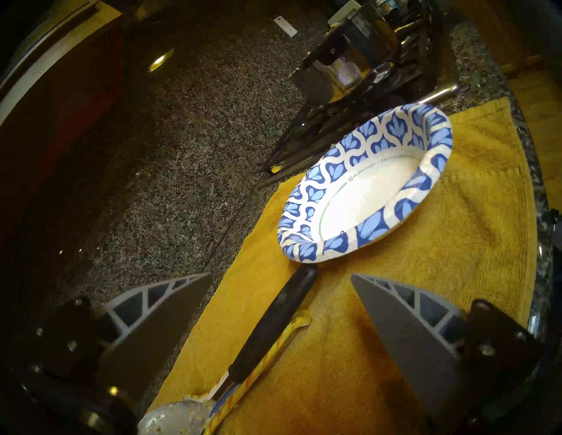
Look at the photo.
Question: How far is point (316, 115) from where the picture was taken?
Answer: Around 49.7 cm

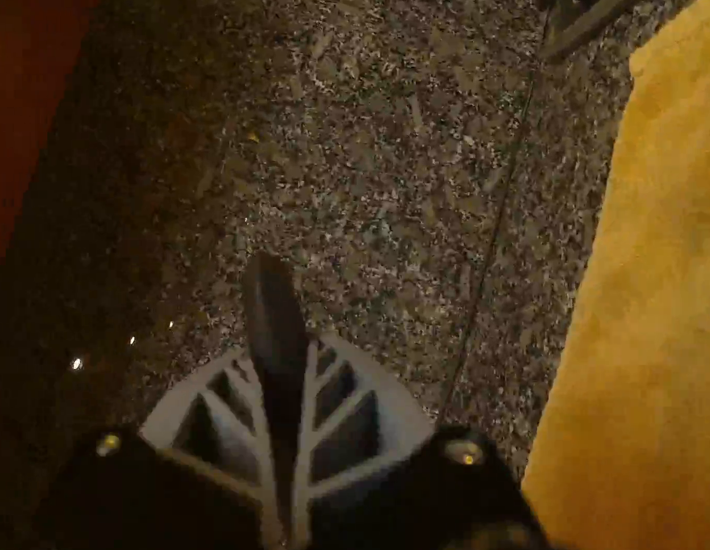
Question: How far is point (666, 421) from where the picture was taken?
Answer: Around 20.7 cm

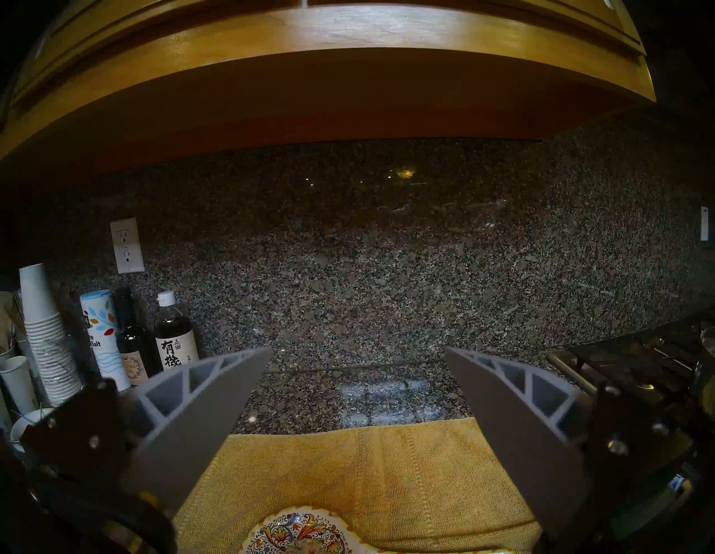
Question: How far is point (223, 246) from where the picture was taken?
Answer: Around 50.8 cm

